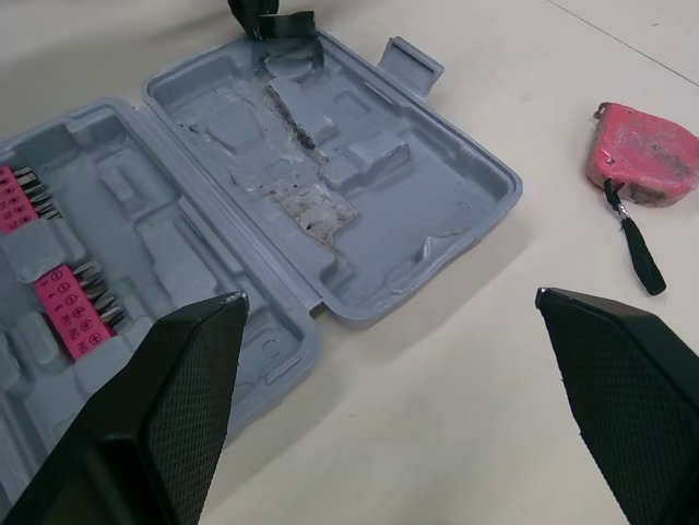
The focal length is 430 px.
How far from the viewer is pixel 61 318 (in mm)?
179

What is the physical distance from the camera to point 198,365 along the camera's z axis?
7.4cm

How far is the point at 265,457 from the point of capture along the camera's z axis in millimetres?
164

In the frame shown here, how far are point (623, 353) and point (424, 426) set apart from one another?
0.374 ft

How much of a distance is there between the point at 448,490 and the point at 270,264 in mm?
116

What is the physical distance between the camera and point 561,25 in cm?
32.4

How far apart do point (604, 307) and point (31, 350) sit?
0.204 metres

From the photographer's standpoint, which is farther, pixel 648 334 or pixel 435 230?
pixel 435 230

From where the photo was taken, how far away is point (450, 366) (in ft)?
0.601

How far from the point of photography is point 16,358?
174 mm

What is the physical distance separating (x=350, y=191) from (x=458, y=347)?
0.096m

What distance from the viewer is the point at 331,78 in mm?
271

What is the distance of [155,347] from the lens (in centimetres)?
7.1

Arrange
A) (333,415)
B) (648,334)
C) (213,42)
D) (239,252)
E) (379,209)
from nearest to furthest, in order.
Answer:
(648,334)
(333,415)
(239,252)
(379,209)
(213,42)

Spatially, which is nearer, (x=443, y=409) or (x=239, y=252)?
(x=443, y=409)

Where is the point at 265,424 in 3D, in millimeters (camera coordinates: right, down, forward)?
(-34, 65, 171)

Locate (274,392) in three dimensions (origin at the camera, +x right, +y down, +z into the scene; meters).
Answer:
(-0.028, 0.048, 0.158)

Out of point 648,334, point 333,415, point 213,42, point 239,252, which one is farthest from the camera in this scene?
point 213,42

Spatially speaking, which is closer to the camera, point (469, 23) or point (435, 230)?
point (435, 230)

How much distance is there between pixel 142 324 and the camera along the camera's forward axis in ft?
0.584

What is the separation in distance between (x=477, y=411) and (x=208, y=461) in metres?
0.127

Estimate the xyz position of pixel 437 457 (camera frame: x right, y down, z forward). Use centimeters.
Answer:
(3.3, 7.6, 16.5)

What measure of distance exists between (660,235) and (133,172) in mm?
281
